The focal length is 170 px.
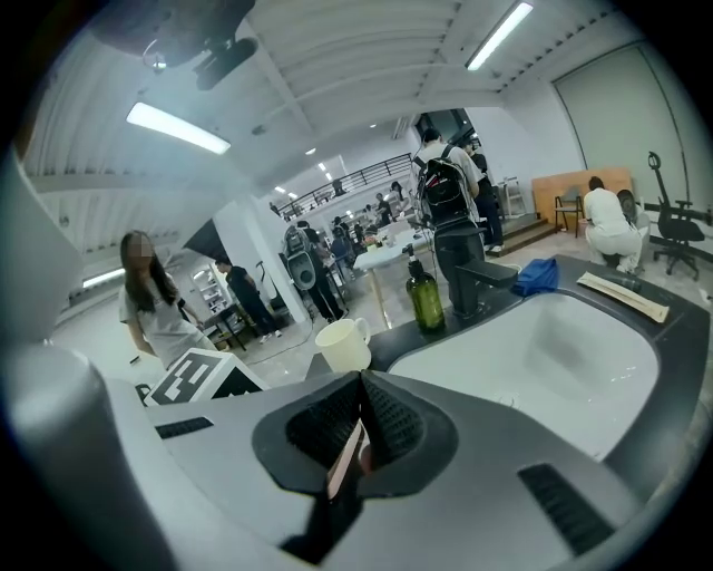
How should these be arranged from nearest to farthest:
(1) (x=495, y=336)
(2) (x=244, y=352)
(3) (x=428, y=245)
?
(1) (x=495, y=336) < (3) (x=428, y=245) < (2) (x=244, y=352)

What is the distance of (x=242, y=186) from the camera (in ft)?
7.717

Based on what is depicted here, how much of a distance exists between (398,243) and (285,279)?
83.68 inches

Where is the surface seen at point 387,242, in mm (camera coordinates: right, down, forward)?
(311, -552, 2004)

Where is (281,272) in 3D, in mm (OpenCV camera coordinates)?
(-1453, -275, 2879)

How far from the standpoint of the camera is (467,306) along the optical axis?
0.325 metres

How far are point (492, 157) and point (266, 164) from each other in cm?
505.8

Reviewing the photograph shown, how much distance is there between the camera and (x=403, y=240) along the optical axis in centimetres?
192.8

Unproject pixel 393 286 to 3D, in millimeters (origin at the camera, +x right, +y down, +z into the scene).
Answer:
(560, -31, 2902)

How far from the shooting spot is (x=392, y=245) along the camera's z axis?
1897mm

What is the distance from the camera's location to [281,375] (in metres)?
1.833

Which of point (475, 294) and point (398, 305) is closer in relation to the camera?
point (475, 294)

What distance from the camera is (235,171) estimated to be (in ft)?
6.961

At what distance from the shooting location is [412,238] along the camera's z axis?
72.09 inches

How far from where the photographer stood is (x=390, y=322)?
6.430ft

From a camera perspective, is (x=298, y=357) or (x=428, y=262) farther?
(x=428, y=262)

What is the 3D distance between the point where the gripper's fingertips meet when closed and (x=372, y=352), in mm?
287

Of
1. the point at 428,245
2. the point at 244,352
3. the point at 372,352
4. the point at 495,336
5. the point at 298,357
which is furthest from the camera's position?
the point at 244,352

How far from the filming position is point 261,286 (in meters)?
3.381

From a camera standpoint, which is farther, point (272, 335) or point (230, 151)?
point (272, 335)

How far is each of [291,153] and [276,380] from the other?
3448 mm

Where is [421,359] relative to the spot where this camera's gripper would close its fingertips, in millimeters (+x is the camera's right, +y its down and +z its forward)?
(123, 86, 197)

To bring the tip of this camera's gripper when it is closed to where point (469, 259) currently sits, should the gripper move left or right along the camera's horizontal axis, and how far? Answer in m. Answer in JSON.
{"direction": "right", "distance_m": 0.217}

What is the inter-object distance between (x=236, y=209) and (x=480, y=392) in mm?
4103

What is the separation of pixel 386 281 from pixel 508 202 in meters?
3.362

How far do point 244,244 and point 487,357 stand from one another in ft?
13.001

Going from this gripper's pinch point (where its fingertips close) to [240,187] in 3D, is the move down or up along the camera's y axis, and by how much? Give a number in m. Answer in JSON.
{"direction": "up", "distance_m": 1.823}
